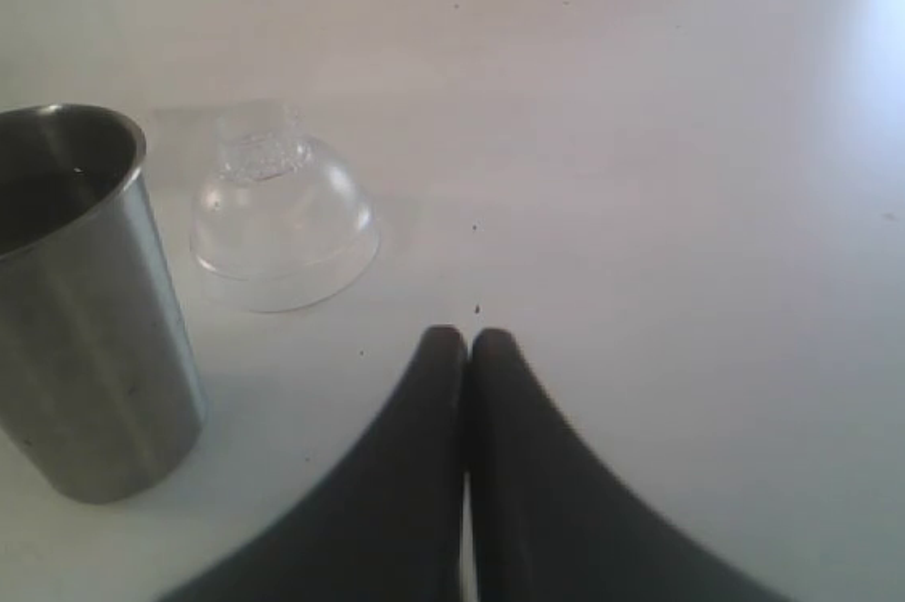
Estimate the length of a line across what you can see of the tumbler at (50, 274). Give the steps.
Physical size ≈ 14.5 cm
Edges: (14, 111), (101, 503)
Size in the image = √((101 − 14)² + (503 − 111)²) = 402 px
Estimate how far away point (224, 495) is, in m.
0.296
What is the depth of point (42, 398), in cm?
25.3
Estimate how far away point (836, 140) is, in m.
0.448
